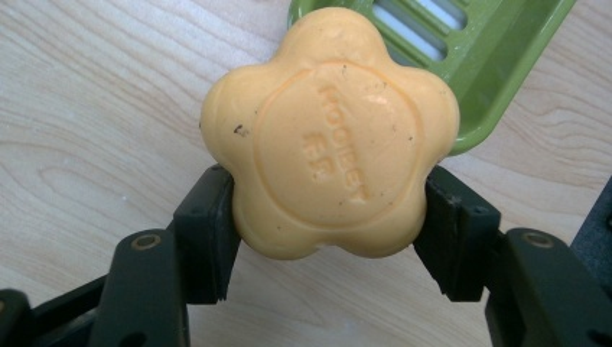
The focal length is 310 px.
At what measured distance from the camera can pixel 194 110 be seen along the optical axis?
0.145 meters

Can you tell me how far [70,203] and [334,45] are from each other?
14.3cm

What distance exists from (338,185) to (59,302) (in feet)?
0.199

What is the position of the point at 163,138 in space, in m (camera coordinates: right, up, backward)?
(-0.066, 0.016, -0.145)

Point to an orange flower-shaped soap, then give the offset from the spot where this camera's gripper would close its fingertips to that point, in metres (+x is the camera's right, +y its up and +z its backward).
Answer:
(328, 133), offset (-0.004, 0.015, 0.044)

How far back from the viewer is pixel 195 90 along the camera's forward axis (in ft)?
0.473

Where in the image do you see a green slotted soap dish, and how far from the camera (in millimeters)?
[468, 49], 154 millimeters

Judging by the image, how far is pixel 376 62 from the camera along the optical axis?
0.228ft

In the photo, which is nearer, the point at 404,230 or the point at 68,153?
the point at 404,230

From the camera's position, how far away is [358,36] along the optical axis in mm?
69

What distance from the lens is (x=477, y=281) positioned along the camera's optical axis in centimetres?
7.3

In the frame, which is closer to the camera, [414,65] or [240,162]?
[240,162]

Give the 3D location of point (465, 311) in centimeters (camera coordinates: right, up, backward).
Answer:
(8.7, -7.5, -16.9)

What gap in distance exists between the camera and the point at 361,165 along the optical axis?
7.0 cm

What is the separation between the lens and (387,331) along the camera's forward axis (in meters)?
0.165

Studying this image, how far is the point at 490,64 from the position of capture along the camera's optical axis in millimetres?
144

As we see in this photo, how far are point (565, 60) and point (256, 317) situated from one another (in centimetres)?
20.8

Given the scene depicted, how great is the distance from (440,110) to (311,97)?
0.101ft
